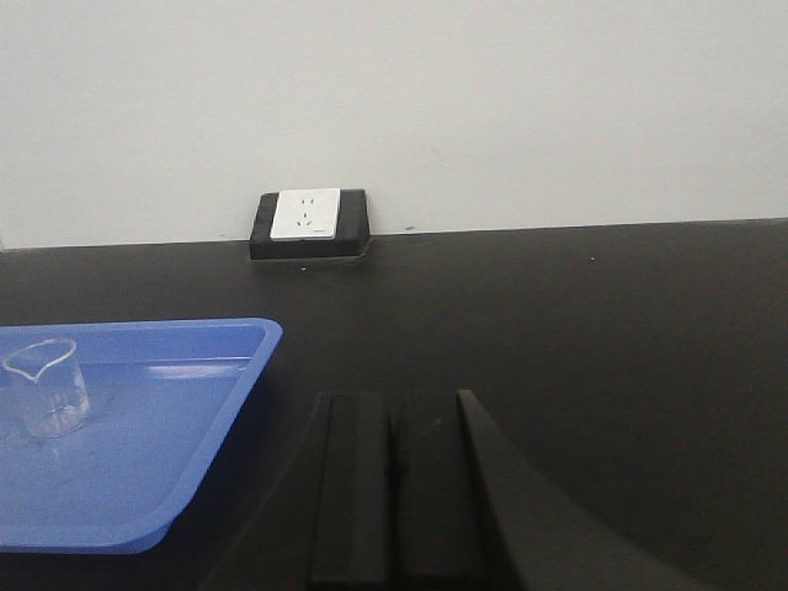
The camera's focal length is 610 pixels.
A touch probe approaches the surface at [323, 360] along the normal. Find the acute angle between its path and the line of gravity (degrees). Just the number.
0
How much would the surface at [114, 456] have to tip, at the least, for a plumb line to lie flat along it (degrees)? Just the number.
89
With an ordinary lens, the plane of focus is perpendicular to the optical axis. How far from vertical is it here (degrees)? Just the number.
23
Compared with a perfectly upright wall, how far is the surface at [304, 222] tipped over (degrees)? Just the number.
58
